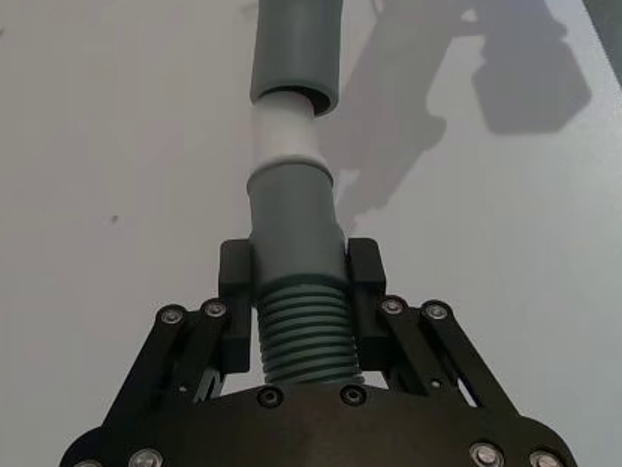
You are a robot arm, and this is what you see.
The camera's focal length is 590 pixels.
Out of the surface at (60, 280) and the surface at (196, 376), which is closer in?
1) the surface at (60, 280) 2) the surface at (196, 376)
2)
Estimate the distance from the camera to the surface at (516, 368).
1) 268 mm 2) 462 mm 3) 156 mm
1)
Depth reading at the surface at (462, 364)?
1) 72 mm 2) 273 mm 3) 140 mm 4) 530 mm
3)
